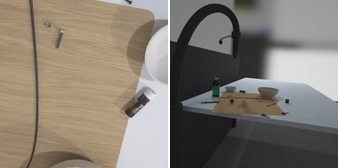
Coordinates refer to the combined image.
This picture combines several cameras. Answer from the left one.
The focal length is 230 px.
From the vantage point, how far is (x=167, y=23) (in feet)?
1.207

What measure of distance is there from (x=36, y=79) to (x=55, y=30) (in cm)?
9.8

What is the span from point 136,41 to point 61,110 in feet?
0.637

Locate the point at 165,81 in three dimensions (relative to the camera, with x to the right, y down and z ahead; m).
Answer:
(0.138, -0.004, 0.377)

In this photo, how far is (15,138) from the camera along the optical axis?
0.484 meters

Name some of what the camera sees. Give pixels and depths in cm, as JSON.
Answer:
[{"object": "bolt", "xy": [60, 37], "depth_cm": 38.7}, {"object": "nut", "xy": [51, 24], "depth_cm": 38.0}, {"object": "battery", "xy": [140, 102], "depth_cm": 40.9}]

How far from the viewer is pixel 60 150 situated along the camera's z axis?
487mm

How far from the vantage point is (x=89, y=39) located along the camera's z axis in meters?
0.390

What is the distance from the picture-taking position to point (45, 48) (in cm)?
40.2

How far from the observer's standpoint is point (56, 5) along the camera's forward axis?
37.3cm

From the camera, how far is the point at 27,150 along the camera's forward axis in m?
0.495

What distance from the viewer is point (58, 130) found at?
468 millimetres

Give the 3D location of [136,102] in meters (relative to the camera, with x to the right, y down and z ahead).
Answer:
(0.097, 0.035, 0.413)
